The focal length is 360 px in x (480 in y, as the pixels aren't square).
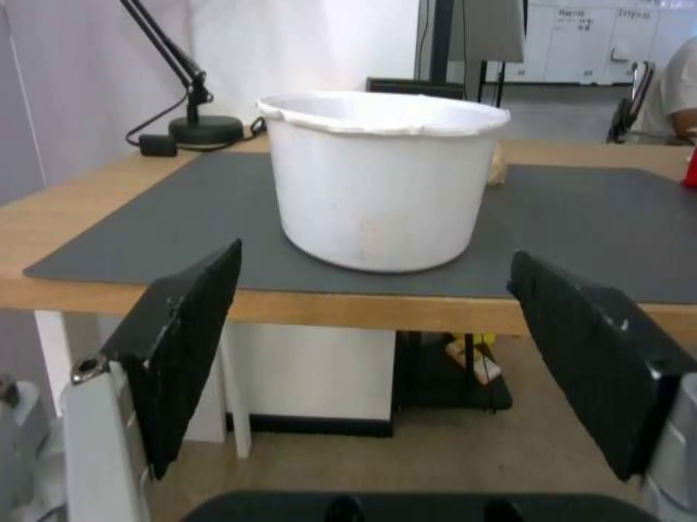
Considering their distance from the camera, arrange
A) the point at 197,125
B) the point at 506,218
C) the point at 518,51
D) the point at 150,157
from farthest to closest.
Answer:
the point at 518,51 > the point at 197,125 > the point at 150,157 > the point at 506,218

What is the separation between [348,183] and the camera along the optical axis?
0.270 meters

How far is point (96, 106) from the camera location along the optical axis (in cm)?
84.9

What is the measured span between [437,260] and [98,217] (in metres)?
0.357

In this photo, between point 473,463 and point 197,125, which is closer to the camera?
point 197,125

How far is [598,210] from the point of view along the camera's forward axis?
45.7cm

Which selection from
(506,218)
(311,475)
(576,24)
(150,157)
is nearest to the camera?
(506,218)

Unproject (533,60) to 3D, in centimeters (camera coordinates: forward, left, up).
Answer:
(279.4, -144.2, 118.8)

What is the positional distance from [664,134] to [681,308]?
226.2 cm

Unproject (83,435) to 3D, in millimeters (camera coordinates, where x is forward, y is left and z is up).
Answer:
(64, 49, -24)

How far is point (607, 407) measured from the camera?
0.272 feet

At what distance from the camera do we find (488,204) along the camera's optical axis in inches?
18.20

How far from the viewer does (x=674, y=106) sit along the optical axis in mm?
1868

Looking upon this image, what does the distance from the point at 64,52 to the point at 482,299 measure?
101.0 cm

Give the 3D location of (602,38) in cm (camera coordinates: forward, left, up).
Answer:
(278.3, -198.1, 131.3)

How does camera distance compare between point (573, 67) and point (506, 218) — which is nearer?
point (506, 218)

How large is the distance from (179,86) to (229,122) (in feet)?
0.686

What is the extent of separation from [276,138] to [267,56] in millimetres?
644

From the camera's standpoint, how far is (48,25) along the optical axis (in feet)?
2.606

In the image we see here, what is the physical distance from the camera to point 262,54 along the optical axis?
846 mm

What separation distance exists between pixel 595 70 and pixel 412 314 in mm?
3377

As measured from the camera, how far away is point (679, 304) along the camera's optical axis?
28.8cm

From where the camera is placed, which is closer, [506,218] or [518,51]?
[506,218]
